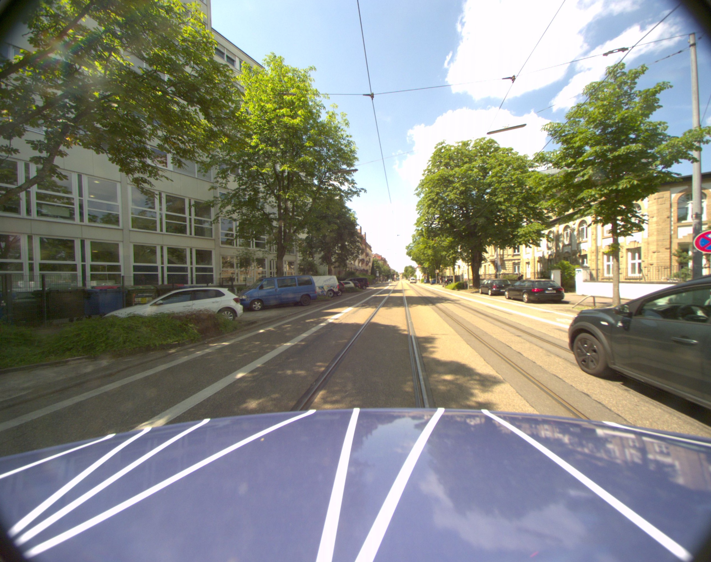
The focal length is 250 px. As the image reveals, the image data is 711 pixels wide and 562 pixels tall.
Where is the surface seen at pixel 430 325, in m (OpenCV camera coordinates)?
(2.57, 1.46, 8.66)

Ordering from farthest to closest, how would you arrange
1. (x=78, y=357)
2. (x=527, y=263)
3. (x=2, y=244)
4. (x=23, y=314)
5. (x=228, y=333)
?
(x=527, y=263), (x=2, y=244), (x=23, y=314), (x=228, y=333), (x=78, y=357)

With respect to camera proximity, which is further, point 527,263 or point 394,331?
point 527,263

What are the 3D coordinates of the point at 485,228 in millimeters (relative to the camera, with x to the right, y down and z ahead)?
(12431, -5327, 24147)

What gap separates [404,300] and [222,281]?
14.4 m

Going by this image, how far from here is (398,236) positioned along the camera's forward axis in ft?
77.4

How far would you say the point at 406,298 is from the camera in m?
20.5

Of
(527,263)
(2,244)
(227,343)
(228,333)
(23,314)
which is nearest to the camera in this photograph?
(227,343)

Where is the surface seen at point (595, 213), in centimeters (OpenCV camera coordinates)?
(880, -260, 919)

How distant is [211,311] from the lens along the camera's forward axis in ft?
29.0

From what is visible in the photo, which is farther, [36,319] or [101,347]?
[36,319]

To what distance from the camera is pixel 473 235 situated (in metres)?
26.6

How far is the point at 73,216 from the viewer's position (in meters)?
14.6

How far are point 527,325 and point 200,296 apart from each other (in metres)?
11.2

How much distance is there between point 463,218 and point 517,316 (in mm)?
19970

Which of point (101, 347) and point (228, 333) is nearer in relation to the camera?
point (101, 347)

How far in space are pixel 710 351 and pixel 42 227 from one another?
74.7ft

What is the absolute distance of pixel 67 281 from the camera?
547 inches

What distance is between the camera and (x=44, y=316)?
8.84 metres

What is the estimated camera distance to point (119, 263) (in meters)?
15.5

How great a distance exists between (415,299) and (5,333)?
61.4 ft

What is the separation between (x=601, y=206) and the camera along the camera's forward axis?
10458 millimetres

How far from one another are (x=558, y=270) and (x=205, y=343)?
2397 cm
